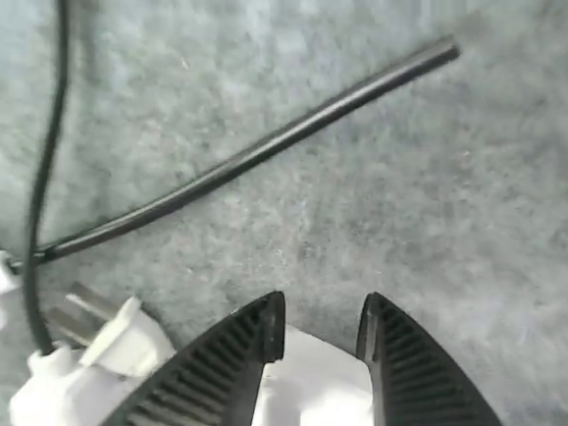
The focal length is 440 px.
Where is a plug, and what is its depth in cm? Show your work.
Pixel: (130, 346)
Endpoints: (83, 351), (141, 306)
Apparent size = sqrt((141 - 83)**2 + (351 - 306)**2) = 73 px
Actual size ~ 2.3 cm
Distance from the camera = focal length * actual size / apparent size = 440 * 2.3 / 73 = 13.9 cm
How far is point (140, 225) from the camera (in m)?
0.12
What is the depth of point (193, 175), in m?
0.12
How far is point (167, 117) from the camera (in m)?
0.12
